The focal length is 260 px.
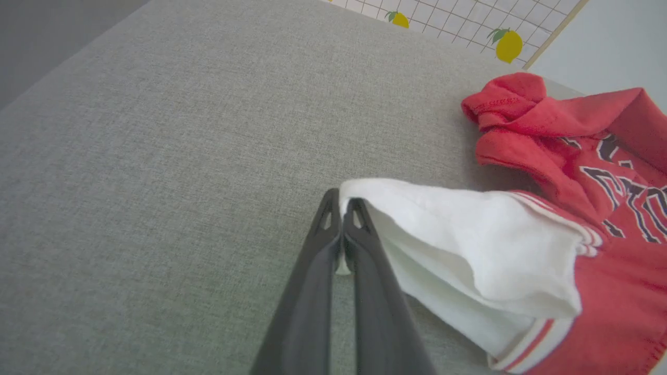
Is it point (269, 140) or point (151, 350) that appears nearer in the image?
point (151, 350)

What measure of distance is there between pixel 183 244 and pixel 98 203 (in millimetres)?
57

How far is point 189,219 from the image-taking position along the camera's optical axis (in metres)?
0.15

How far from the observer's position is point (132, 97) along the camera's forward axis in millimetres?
187

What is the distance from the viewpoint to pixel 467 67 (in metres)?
0.30

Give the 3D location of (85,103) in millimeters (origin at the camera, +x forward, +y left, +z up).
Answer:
(179, 177, 54)

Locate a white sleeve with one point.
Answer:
(469, 229)

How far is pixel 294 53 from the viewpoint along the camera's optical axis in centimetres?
24.5

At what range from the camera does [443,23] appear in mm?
762

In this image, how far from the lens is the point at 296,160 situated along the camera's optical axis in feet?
0.58

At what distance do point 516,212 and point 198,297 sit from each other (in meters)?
0.17

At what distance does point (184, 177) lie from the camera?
0.16 metres

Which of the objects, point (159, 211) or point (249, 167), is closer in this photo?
point (159, 211)

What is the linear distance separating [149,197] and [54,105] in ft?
0.37

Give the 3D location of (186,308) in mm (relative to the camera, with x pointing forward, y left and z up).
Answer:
(126, 72, -65)

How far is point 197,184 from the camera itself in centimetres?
15.8

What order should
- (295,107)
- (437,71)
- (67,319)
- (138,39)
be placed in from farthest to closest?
1. (437,71)
2. (138,39)
3. (295,107)
4. (67,319)

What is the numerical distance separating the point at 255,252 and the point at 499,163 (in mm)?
184
